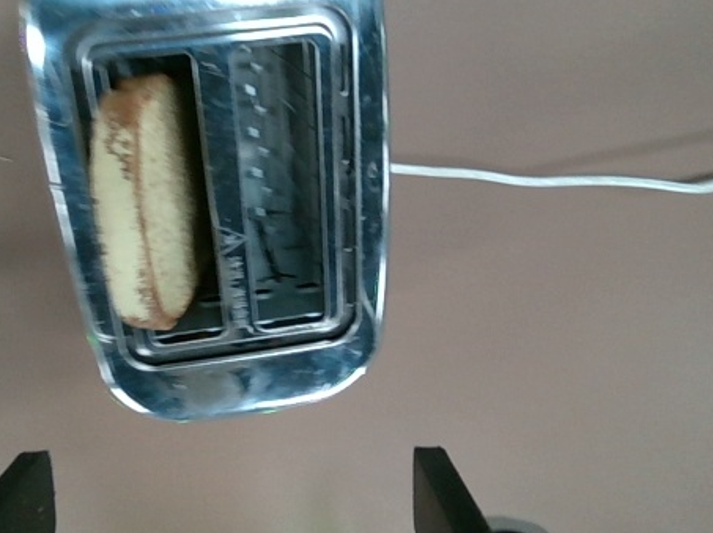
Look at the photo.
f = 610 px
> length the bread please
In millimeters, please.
That's around 106 millimeters.
